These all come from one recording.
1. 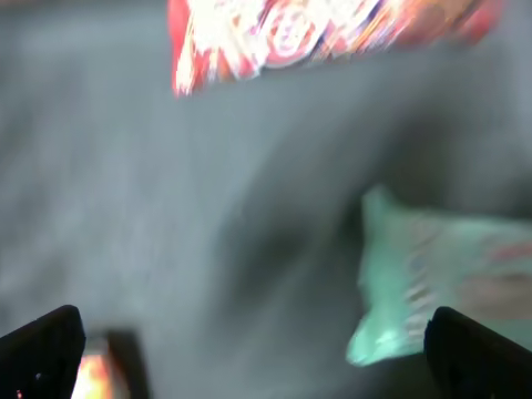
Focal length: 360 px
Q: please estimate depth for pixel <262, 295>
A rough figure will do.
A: The depth is 19 centimetres.
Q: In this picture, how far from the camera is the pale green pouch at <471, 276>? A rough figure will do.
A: Its depth is about 18 centimetres.
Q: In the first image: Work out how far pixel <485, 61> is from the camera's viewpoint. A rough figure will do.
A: It's about 20 centimetres away.
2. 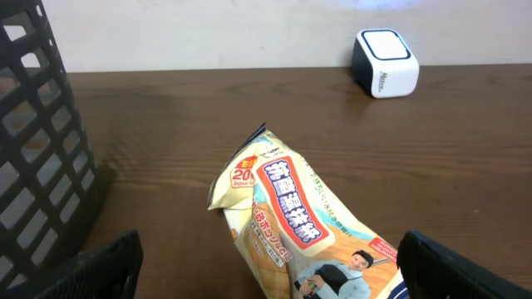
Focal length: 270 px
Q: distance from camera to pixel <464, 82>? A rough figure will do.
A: Depth: 54 centimetres.
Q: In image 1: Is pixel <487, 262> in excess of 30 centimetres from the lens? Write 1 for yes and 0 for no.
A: 0
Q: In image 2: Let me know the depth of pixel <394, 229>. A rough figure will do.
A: Looks like 27 centimetres.
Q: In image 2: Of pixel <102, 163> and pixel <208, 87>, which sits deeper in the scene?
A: I'd go with pixel <208, 87>.
